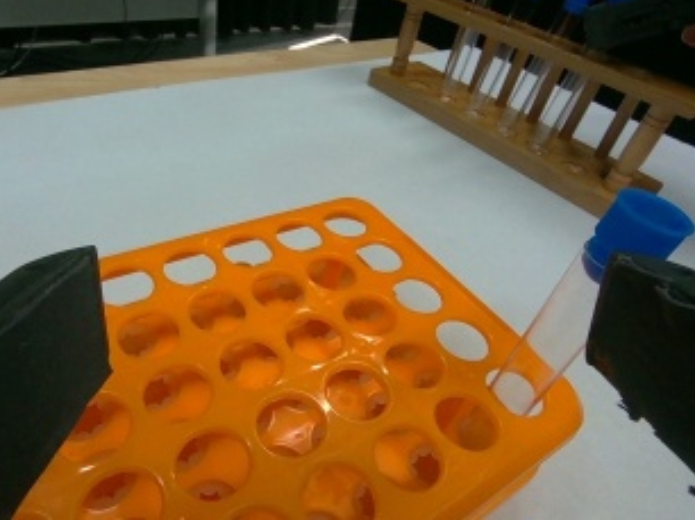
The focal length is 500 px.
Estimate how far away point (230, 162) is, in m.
0.32
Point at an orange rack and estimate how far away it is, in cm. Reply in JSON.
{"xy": [294, 403], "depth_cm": 13.9}
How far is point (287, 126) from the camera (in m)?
0.37
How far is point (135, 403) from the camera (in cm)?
13.0
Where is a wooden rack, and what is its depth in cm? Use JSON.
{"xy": [575, 169], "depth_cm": 35.5}
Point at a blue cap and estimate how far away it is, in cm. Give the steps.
Pixel: (641, 228)
Opposite edges: (592, 275), (666, 202)
Apparent size = sqrt((666 - 592)**2 + (275 - 202)**2) = 104 px
Actual size ~ 2.2 cm
Depth = focal length * actual size / apparent size = 500 * 2.2 / 104 = 10.6 cm
